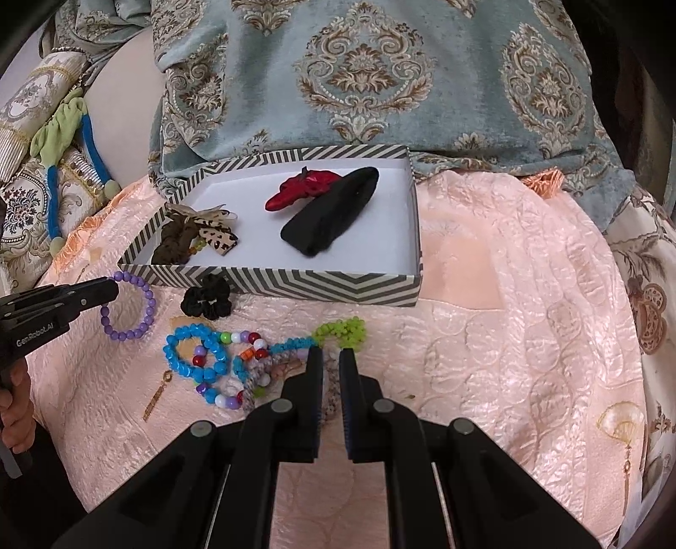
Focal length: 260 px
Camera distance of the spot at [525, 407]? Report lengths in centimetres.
About 11.9 centimetres.
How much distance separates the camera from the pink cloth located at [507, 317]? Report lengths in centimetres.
About 17.2 centimetres.
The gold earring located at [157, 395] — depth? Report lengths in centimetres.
About 14.9 centimetres.
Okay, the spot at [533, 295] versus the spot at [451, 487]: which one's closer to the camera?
The spot at [451, 487].
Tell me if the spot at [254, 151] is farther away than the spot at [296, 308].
Yes.
